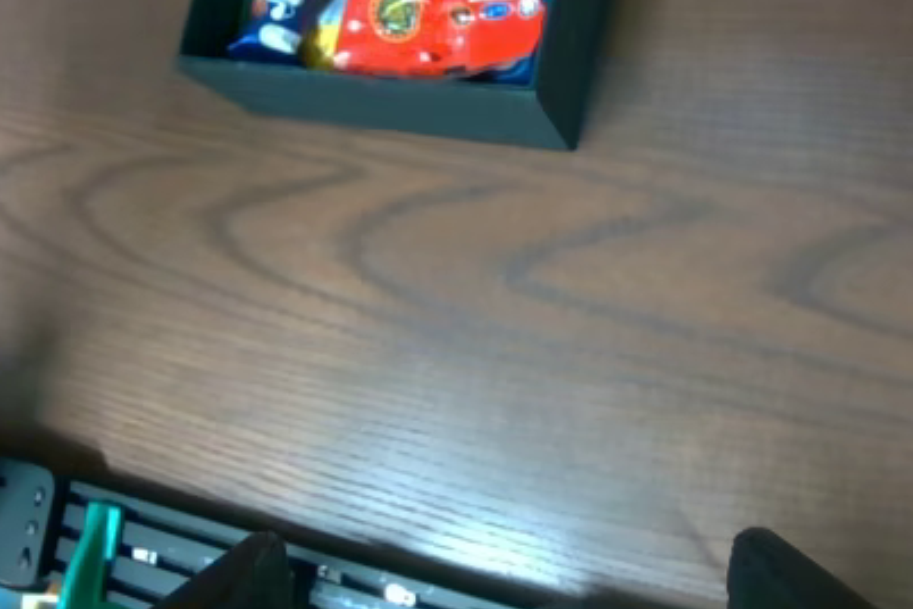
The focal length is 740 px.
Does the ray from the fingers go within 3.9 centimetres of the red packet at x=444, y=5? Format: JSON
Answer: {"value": false}
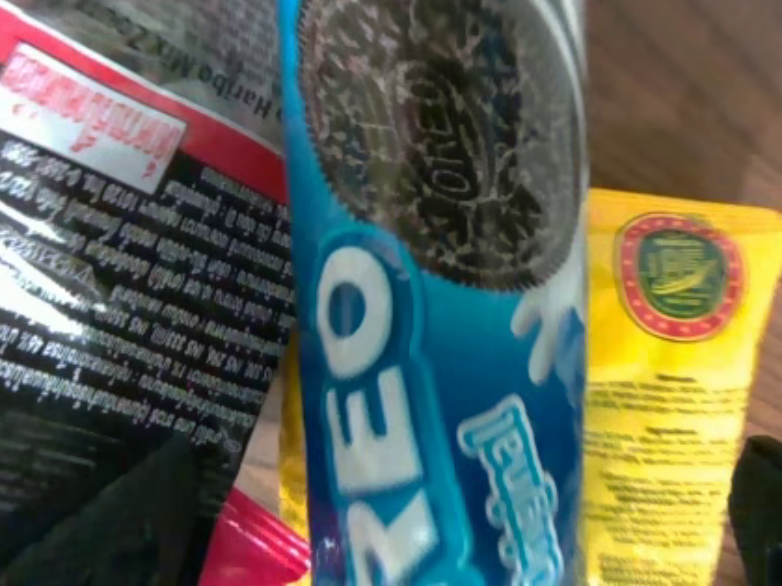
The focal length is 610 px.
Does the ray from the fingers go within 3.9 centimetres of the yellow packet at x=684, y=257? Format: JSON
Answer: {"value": false}
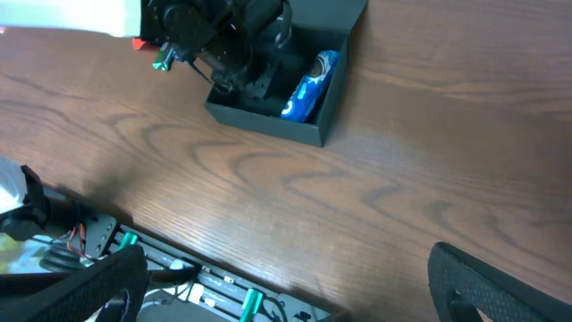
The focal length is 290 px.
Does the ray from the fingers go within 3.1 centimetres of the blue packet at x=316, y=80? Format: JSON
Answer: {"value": false}
